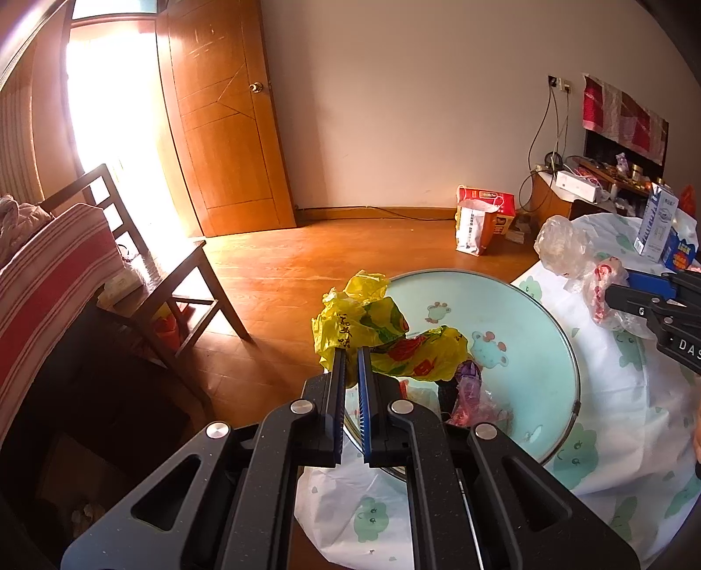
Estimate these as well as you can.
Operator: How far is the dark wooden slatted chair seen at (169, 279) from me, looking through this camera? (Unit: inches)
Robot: 26.3 in
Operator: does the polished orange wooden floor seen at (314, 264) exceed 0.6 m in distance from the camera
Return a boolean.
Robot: True
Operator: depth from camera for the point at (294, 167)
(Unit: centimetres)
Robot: 160.6 cm
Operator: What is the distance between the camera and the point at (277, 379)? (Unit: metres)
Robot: 0.896 m
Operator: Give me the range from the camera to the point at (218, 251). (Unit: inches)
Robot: 66.7 in
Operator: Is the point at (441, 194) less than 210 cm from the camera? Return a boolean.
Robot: True
